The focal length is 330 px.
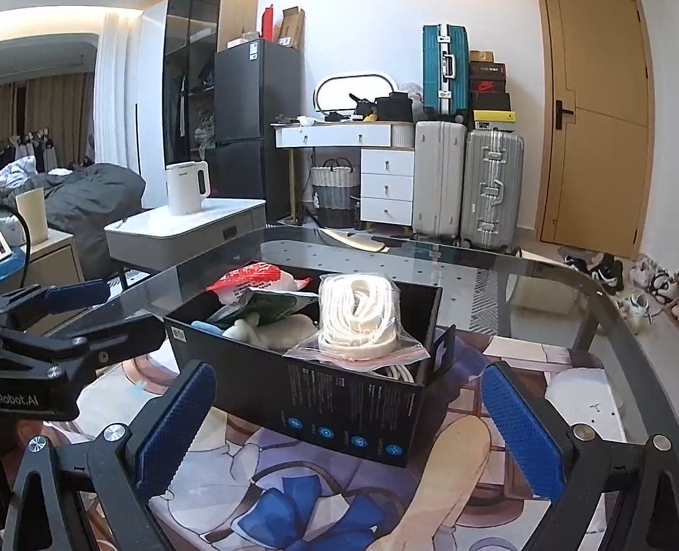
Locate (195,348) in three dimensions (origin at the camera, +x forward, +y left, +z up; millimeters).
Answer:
(196, 96, -48)

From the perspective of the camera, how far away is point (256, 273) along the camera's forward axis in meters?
0.234

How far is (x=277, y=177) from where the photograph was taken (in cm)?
232.6

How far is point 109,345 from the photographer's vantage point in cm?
11.4

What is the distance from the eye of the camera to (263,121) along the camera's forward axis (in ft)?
6.876

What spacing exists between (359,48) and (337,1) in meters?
0.503

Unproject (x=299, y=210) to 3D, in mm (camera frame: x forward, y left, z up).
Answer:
(2522, 316, 510)

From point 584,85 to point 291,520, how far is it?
2.608 m

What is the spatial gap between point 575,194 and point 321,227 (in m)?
1.899

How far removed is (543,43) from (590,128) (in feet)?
2.259

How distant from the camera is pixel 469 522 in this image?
0.132 m

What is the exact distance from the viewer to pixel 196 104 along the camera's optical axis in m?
2.400

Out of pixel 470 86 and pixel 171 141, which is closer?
pixel 470 86

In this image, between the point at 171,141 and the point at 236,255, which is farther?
the point at 171,141

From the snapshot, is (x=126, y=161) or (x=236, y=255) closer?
(x=236, y=255)

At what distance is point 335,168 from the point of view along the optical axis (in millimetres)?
2075

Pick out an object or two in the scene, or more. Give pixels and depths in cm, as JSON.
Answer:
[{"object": "printed mat", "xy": [313, 515], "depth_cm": 14.5}, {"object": "black box", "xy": [334, 405], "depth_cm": 16.9}, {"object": "red-and-white packet", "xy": [244, 278], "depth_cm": 23.2}]

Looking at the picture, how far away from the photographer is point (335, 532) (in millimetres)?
134
